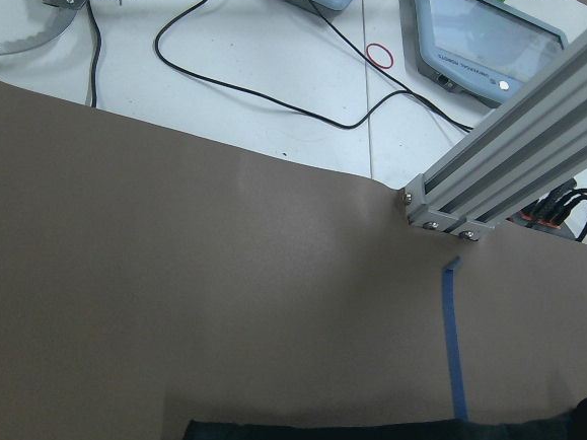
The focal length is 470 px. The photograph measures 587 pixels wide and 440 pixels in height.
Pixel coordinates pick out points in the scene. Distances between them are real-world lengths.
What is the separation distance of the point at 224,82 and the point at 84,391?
0.344 m

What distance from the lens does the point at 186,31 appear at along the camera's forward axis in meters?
0.499

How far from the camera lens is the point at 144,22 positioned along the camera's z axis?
482 mm

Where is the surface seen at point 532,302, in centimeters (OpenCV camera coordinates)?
(18.4, 6.4, 36.0)

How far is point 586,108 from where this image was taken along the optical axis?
0.239m

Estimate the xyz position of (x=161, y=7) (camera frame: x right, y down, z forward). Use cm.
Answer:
(-14.0, -22.6, 50.1)

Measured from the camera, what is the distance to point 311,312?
28.6 cm

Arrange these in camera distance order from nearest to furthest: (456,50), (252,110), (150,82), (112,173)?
(112,173), (150,82), (252,110), (456,50)

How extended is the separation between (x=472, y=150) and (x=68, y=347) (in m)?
0.253

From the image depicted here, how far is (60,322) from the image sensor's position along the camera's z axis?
0.764 ft

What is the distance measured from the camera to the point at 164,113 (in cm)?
44.1

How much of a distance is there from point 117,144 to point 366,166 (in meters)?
0.289

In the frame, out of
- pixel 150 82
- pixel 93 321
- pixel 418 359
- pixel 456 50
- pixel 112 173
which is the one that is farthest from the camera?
pixel 456 50

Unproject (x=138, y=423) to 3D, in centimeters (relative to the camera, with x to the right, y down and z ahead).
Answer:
(-7.4, 9.7, 22.6)

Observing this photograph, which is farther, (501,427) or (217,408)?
(501,427)

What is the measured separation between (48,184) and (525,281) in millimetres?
341

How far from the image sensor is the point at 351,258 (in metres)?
0.315

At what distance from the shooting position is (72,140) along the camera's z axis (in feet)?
0.913

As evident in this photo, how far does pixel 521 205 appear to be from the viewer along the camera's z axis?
318 mm

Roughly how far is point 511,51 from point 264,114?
16.76 inches

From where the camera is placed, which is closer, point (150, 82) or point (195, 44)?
point (150, 82)

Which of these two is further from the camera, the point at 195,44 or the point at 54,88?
the point at 195,44

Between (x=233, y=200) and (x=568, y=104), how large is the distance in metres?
0.196
